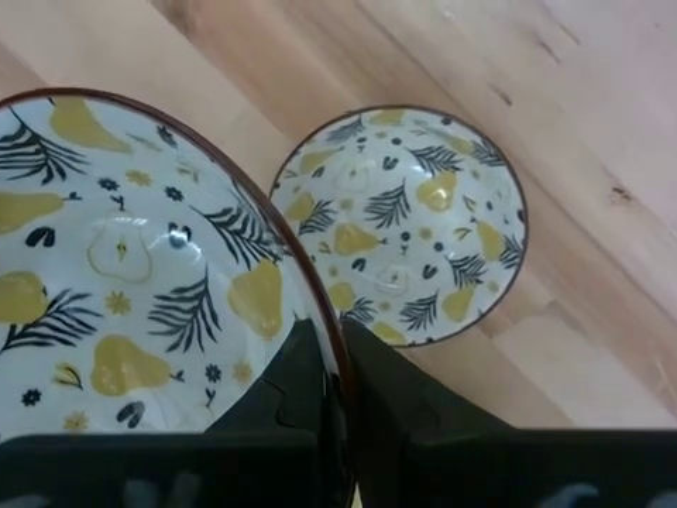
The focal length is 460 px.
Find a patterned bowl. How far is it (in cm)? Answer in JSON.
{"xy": [398, 196], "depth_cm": 25.2}
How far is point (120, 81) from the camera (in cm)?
29.2
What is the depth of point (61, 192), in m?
0.12
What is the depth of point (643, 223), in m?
0.22
